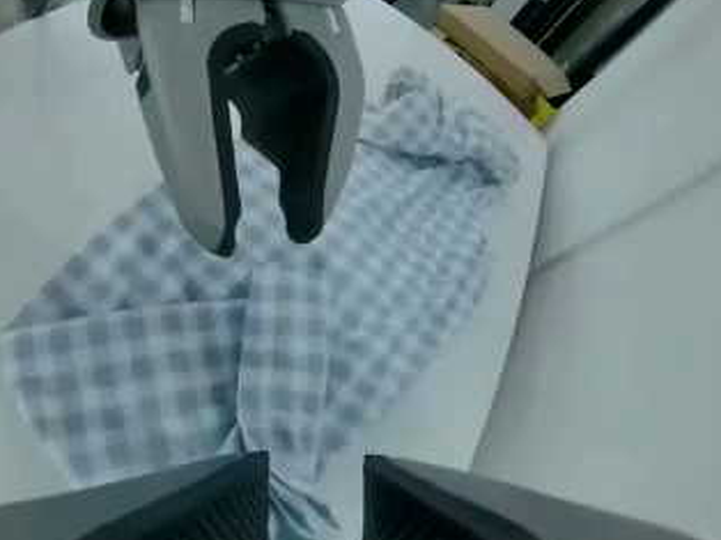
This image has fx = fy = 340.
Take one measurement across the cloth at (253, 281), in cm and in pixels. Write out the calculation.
True size ≈ 23.4 cm
Opposite edges: (133, 207), (412, 380)
Apparent size = √((412 − 133)² + (380 − 207)²) = 328 px
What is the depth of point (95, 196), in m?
0.213
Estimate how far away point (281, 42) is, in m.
0.135
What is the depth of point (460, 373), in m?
0.284
